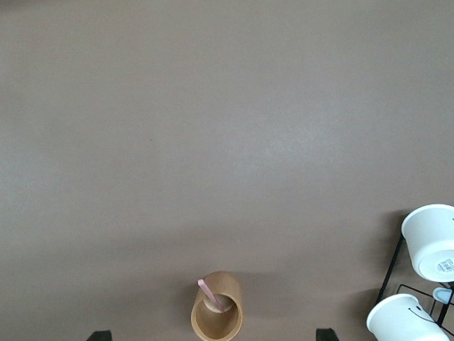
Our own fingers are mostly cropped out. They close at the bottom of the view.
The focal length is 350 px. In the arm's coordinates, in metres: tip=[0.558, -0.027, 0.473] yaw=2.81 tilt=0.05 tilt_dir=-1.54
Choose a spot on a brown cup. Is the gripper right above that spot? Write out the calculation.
Brown cup: pixel (217, 327)
Spot straight below the gripper: (234, 221)
Error right in the image: about -0.031 m
Error up in the image: about -0.167 m
Image right, in the arm's axes = (cos(yaw), sin(yaw)) = (cos(2.81), sin(2.81)) = (-0.946, 0.326)
Image up, in the arm's axes = (-sin(yaw), cos(yaw)) = (-0.326, -0.946)
Move = error right * image right + error up * image up = -0.031 * (-0.946, 0.326) + (-0.167) * (-0.326, -0.946) = (0.084, 0.148) m
Goal = tip + move = (0.558, -0.027) + (0.084, 0.148) = (0.642, 0.121) m
Distance to move = sqrt(0.084^2 + 0.148^2) = 0.170 m
Lined up (within 0.02 m)? 0.170 >= 0.02, so no
